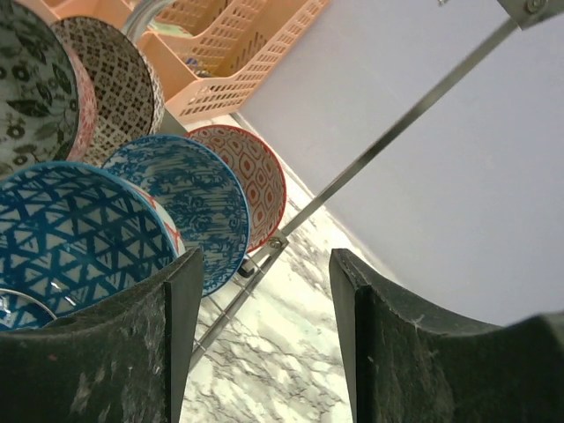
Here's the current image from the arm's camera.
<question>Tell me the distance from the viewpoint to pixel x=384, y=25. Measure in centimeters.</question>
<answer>58.2cm</answer>
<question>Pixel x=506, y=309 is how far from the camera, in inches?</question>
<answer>27.5in</answer>
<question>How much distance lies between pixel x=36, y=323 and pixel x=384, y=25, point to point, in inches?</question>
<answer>24.7in</answer>
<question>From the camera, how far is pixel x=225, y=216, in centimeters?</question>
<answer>25.7cm</answer>
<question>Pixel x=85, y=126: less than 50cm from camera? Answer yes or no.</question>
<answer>yes</answer>
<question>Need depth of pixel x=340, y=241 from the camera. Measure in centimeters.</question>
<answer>65.1cm</answer>
